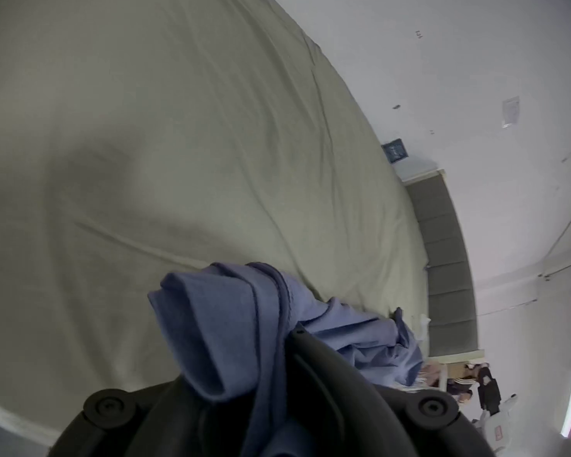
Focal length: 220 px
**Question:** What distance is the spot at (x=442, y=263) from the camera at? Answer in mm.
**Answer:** about 1039 millimetres

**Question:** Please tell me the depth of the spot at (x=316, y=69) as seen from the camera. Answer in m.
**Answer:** about 0.490 metres

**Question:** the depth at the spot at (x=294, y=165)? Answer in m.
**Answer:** about 0.272 metres

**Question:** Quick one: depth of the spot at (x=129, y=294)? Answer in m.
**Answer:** about 0.106 metres

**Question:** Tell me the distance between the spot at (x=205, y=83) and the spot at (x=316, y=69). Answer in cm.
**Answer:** about 44.7 centimetres

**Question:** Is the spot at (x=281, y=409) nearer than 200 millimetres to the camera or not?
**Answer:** yes

